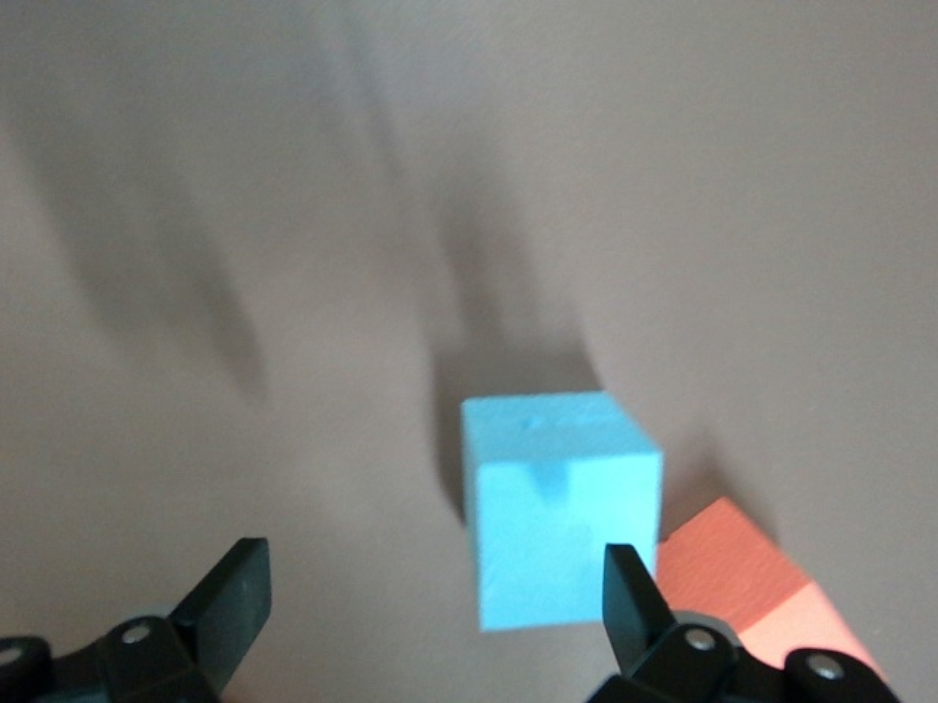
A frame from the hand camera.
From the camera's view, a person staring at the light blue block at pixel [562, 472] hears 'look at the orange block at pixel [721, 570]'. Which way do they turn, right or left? right
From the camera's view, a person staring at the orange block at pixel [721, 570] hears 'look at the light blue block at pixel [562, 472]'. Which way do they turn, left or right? left
